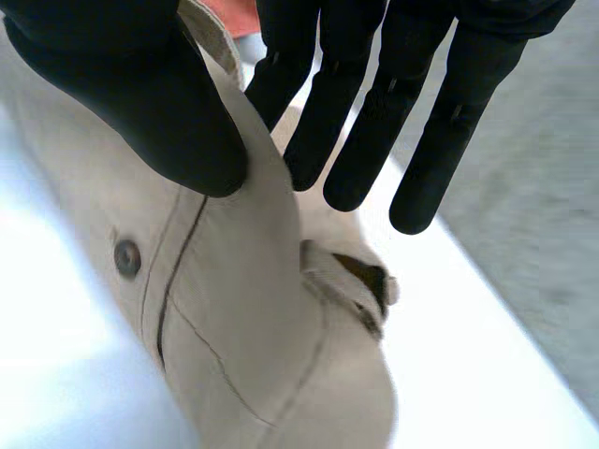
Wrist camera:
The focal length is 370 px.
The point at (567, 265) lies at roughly 519 millimeters from the camera.
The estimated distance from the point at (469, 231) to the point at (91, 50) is 646 millimeters.
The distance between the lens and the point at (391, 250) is 458 millimeters.
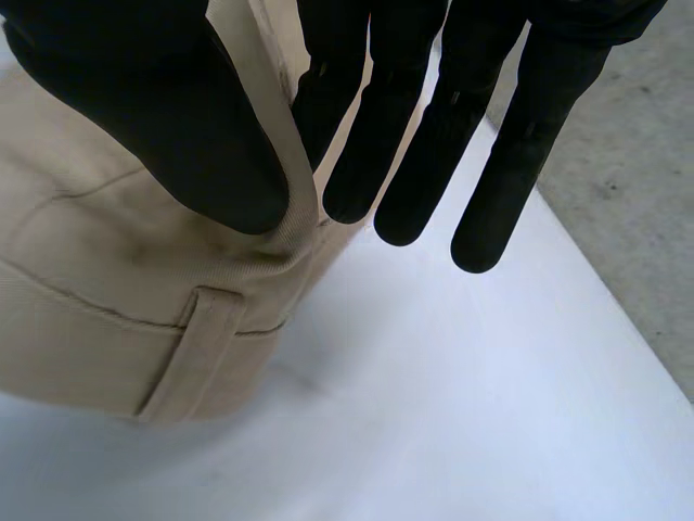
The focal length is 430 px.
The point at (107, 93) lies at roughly 64 millimeters from the camera.
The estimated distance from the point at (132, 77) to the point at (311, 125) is 79 millimeters.
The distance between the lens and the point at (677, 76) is 480 millimeters.
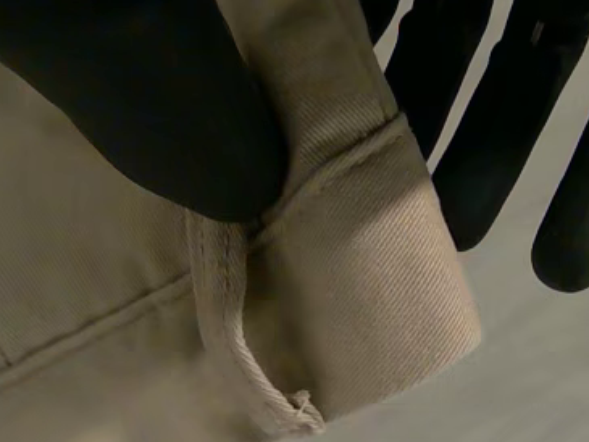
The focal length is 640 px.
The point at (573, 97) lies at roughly 500 millimeters from the camera.
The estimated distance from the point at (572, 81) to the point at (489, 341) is 224 millimeters.
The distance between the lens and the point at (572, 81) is 501 millimeters.
